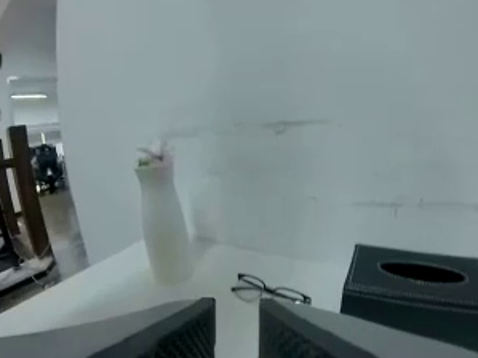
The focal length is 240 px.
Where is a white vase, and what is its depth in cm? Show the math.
Location: (163, 229)
Edge pixels: (142, 227), (183, 218)
Apparent span = √((183 - 142)² + (227 - 218)²) = 42 px
Physical span ≈ 7.8 cm
Depth = focal length × physical span / apparent span = 240 × 7.8 / 42 = 44.6 cm
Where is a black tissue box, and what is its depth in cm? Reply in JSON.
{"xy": [422, 294], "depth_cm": 21.6}
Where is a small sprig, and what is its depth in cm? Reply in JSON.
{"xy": [149, 154], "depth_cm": 41.4}
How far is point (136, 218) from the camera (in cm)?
77.7
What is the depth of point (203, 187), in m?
0.597
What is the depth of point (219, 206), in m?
0.586
